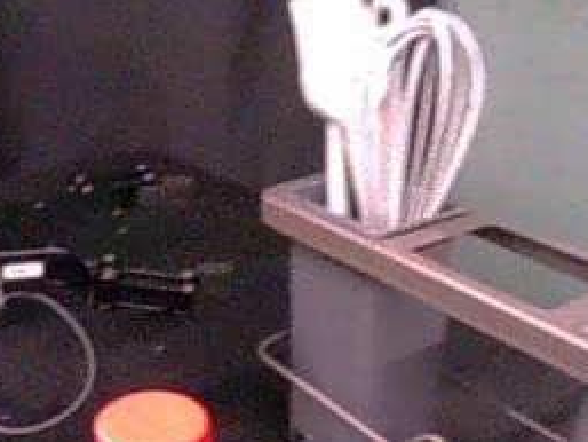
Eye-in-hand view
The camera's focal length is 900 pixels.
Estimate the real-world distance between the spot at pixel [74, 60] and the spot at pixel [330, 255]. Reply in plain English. Just about 59.0 cm.
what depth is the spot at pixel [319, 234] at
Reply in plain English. It's about 37.8 cm away.
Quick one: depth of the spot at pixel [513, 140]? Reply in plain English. Approximately 99.9 cm.
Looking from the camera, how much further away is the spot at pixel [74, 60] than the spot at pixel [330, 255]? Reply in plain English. It's 51.1 cm deeper.
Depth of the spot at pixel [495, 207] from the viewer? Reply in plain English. Somewhere near 103.6 cm.
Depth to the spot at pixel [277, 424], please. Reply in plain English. 50.9 cm from the camera.
